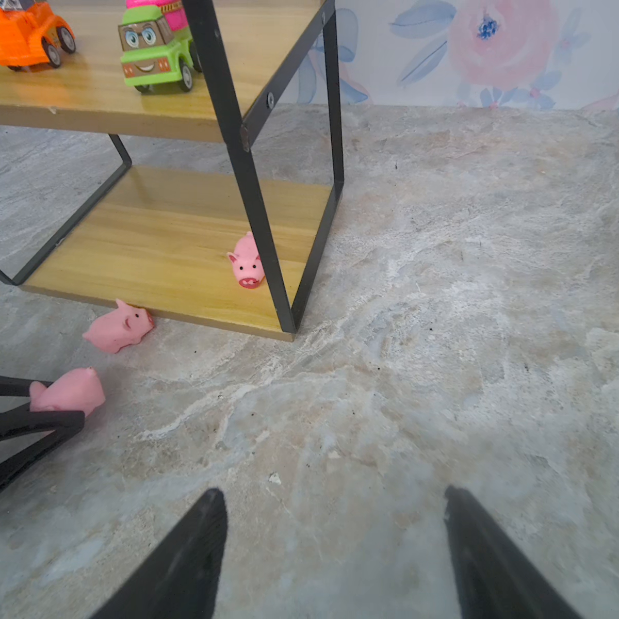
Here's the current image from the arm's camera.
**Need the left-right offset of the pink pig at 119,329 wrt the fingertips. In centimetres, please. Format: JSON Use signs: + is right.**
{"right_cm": -17.5}

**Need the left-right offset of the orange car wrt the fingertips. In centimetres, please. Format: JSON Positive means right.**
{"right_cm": -17.1}

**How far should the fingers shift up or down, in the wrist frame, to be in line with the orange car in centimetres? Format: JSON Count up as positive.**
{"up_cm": 13.1}

